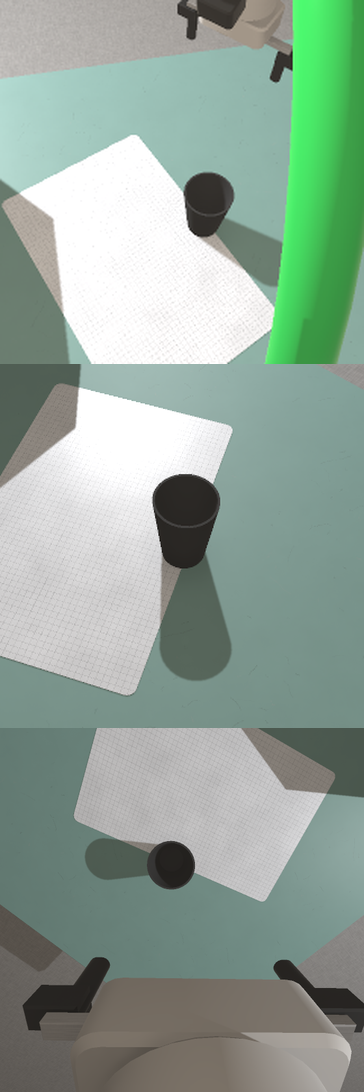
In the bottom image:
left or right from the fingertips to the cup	left
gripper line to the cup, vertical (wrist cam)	1.5 cm up
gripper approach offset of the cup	36.3 cm
